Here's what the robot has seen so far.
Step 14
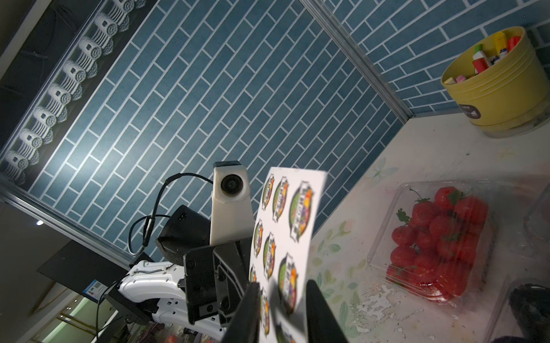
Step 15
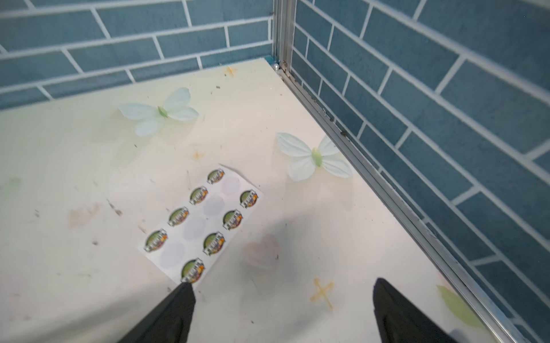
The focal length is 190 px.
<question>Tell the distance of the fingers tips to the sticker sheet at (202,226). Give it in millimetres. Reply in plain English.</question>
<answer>roughly 141mm</answer>
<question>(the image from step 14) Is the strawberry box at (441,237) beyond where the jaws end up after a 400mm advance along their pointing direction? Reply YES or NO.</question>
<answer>NO</answer>
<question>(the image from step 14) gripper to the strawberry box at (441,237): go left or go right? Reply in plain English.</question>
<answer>Right, that's it.</answer>
